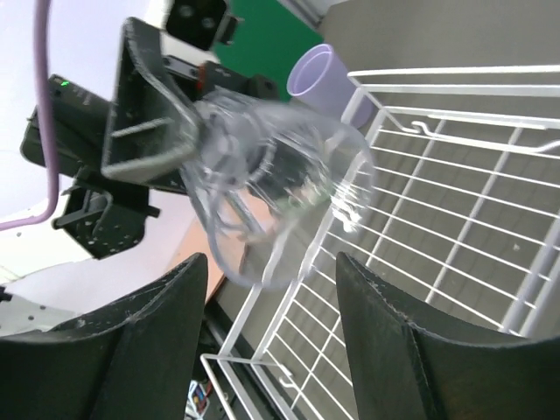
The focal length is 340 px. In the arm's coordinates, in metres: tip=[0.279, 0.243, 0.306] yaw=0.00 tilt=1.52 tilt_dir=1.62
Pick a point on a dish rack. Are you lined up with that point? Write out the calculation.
Dish rack: pixel (461, 231)
Spot straight below the gripper: (271, 259)
Gap right in the picture ≈ 0.017 m
Gap up in the picture ≈ 0.137 m
Picture right, in the arm's axes = (cos(yaw), sin(yaw)) = (cos(0.00), sin(0.00)) = (1.000, 0.000)
Picture up, in the arm's axes = (-sin(yaw), cos(yaw)) = (0.000, 1.000)
Move = gap right × picture right + gap up × picture up = 0.017 × (1.000, 0.000) + 0.137 × (0.000, 1.000) = (0.017, 0.137) m
New position = tip + move = (0.279, 0.243) + (0.017, 0.137) = (0.296, 0.380) m
Length of the move = √(0.017² + 0.137²) = 0.138 m
Lined up (within 0.02 m)? 0.138 ≥ 0.02, so no
